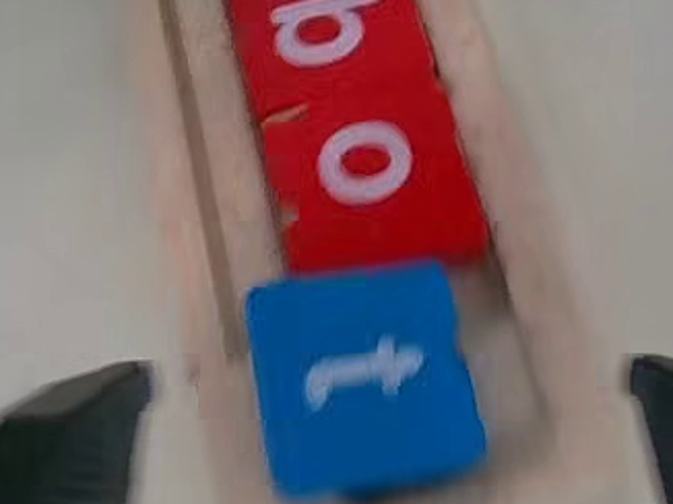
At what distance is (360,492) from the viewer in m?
0.11

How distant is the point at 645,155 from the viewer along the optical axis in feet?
0.49

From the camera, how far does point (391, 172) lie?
12.8 cm

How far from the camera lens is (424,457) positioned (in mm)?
102

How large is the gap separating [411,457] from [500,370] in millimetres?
25

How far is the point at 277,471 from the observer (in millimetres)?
103

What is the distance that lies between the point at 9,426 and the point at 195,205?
0.217 ft

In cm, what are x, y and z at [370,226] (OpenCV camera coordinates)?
(0.5, -0.4, 12.4)

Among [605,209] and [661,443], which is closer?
[661,443]

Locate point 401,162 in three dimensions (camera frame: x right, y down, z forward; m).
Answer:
(0.010, -0.014, 0.129)

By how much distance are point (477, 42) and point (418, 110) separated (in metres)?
0.03

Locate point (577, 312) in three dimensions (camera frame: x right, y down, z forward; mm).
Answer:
(38, 10, 127)

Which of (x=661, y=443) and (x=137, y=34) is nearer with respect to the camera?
(x=661, y=443)

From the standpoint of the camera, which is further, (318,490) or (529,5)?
(529,5)

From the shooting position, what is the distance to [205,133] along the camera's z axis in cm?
14.3

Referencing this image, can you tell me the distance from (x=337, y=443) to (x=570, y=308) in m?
0.05

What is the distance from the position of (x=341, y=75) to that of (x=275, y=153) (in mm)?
18

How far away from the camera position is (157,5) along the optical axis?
155 millimetres

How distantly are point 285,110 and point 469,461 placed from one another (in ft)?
0.21

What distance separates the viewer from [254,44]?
0.14 metres

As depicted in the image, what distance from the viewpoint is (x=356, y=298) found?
0.11 m
